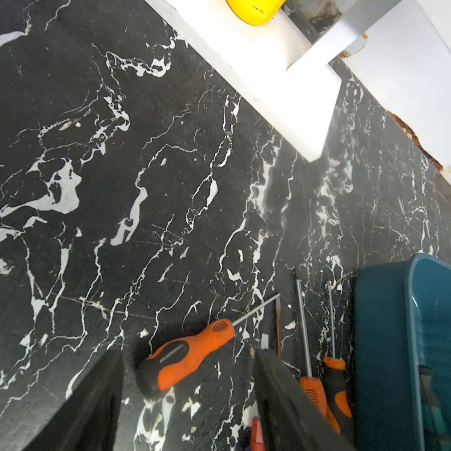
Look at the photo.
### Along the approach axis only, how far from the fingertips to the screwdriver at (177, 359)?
5.7 centimeters.

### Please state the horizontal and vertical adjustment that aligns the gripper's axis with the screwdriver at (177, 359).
Left by 1.0 centimeters, down by 7.6 centimeters.

